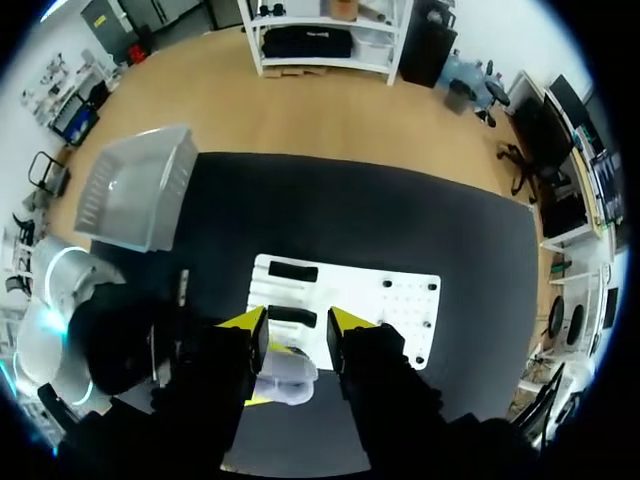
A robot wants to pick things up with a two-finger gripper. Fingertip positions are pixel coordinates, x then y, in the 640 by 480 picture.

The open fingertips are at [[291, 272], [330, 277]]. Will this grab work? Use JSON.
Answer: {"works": false, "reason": "finger_hits_object"}

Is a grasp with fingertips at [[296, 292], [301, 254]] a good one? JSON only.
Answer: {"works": true}

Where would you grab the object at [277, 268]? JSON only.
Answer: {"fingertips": [[291, 286], [296, 258]]}

